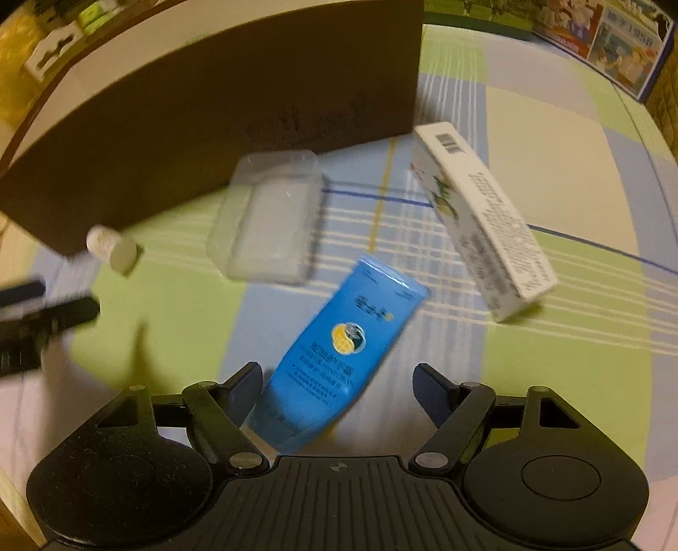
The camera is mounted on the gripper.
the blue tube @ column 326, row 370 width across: 4.4 centimeters
